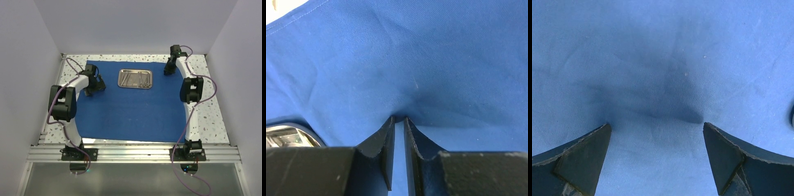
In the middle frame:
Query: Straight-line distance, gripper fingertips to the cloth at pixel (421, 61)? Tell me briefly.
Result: Around 0.058 metres, I'd say.
